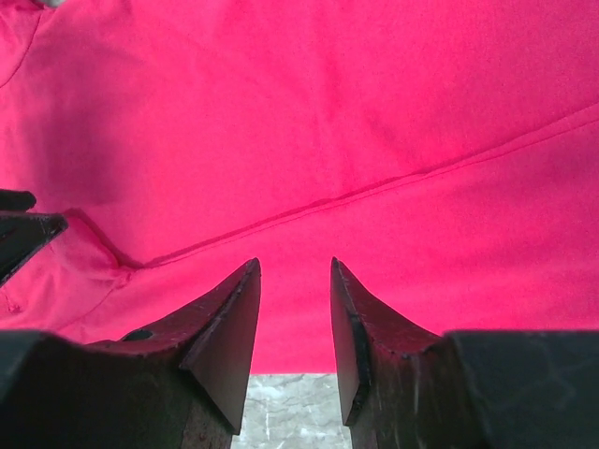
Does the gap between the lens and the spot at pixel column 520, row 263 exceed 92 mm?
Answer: yes
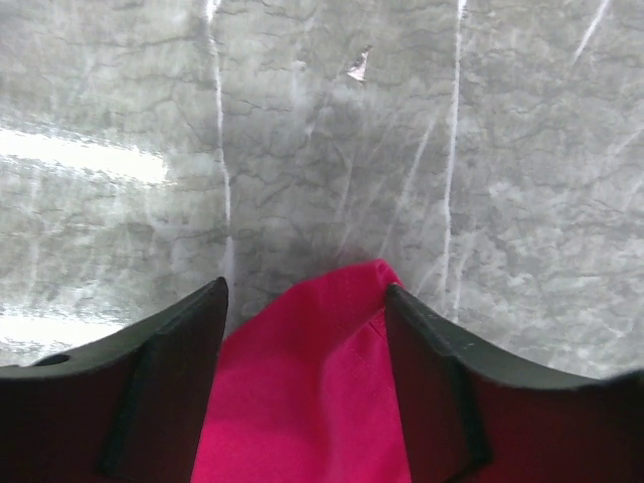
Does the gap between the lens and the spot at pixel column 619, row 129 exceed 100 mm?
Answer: yes
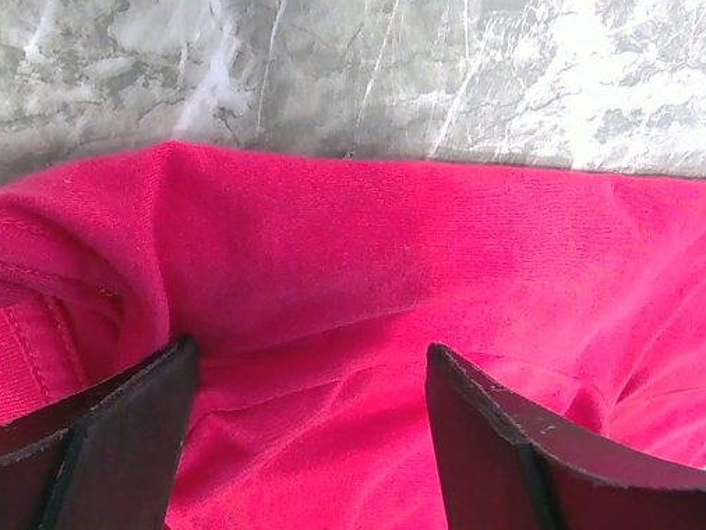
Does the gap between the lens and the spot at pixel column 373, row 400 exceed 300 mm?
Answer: no
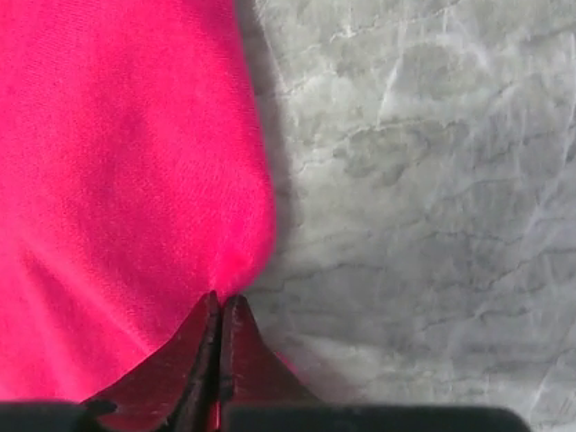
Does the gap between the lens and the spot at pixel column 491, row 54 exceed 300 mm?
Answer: no
